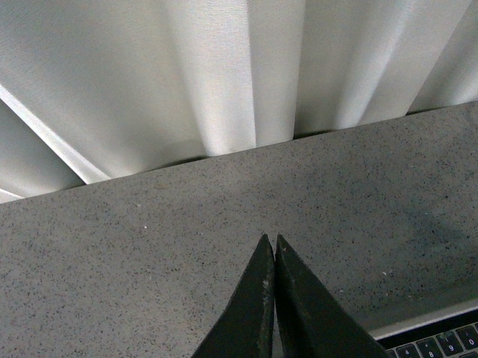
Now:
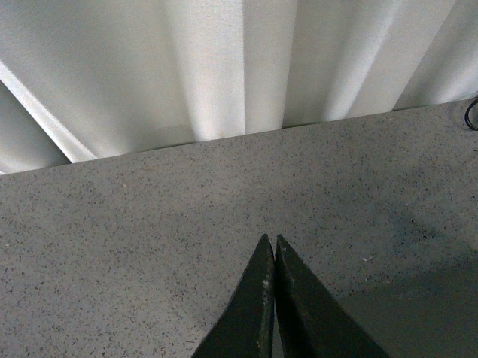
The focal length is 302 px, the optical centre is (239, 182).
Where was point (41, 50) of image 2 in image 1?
[52, 83]
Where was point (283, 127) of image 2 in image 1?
[294, 138]
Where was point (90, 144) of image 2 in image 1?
[101, 164]
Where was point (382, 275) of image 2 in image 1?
[403, 290]
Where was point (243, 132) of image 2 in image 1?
[254, 145]
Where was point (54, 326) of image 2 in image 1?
[76, 350]
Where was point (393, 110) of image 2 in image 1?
[407, 114]
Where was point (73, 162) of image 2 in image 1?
[87, 183]
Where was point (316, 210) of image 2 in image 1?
[332, 224]
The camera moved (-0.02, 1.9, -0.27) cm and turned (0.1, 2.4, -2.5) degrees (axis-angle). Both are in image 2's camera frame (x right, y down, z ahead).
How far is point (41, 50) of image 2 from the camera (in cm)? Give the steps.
Same point in image 1: (52, 83)
Lens distortion: small
Without the rotation = (52, 83) rotated by (-0.1, -2.4, 2.5) degrees = (39, 72)
Shift in y = 72 - 50 = 22 px
Pixels from centre = 72 - 182 = -110 px
Depth = (focal length * move down - pixels from centre * move ahead) / shift = (302 * 1.9 - (-110) * (-0.27)) / 22 = (573.8 - 29.7) / 22 = 544.1 / 22 = 24.7 cm
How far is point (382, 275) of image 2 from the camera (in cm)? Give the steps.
Same point in image 1: (403, 290)
Lens distortion: small
Without the rotation = (403, 290) rotated by (-0.1, -2.4, 2.5) degrees = (382, 295)
Shift in y = 295 - 275 = 20 px
Pixels from centre = 295 - 182 = 113 px
Depth = (focal length * move down - pixels from centre * move ahead) / shift = (302 * 1.9 - 113 * (-0.27)) / 20 = (573.8 - (-30.51)) / 20 = 604.31 / 20 = 30.2 cm
